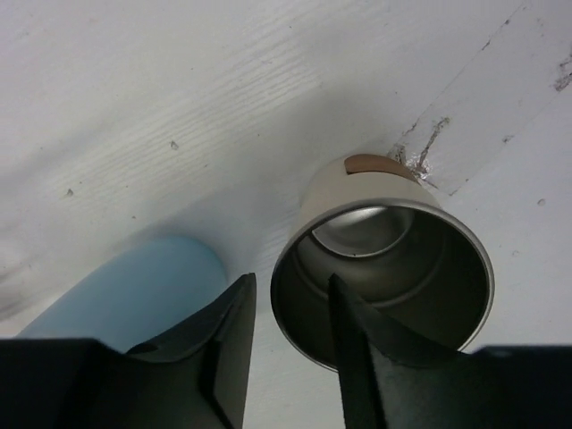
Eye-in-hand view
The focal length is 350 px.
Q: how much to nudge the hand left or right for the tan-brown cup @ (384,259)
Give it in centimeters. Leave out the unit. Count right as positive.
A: 4.9
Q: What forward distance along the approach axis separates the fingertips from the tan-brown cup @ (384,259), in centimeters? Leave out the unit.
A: 2.0
